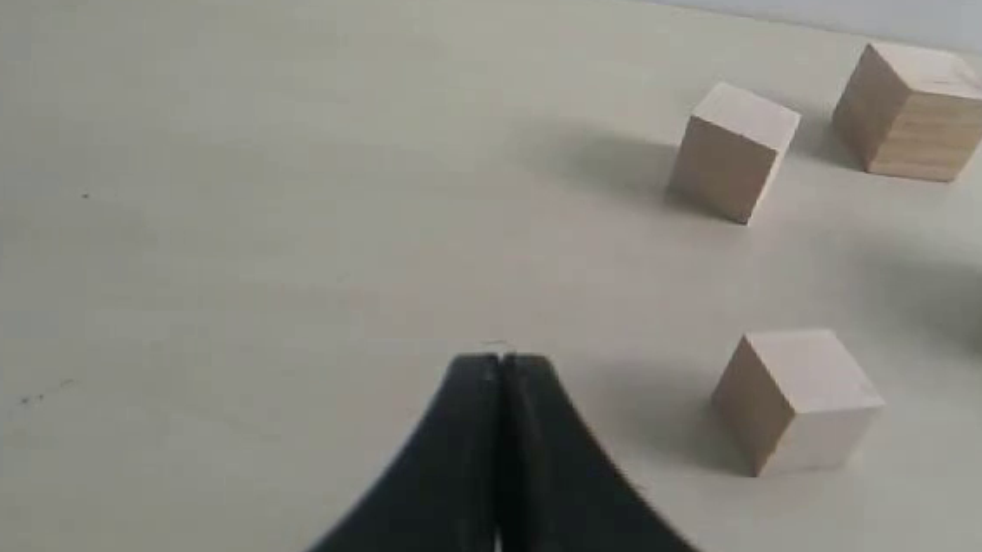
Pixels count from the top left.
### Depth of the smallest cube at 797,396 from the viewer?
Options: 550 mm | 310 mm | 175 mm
310 mm

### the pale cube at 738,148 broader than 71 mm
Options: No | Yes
No

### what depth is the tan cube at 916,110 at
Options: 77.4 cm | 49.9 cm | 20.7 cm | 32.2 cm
49.9 cm

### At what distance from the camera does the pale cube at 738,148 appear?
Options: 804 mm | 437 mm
437 mm

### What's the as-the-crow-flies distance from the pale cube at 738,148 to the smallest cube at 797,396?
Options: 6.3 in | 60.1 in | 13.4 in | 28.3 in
6.3 in

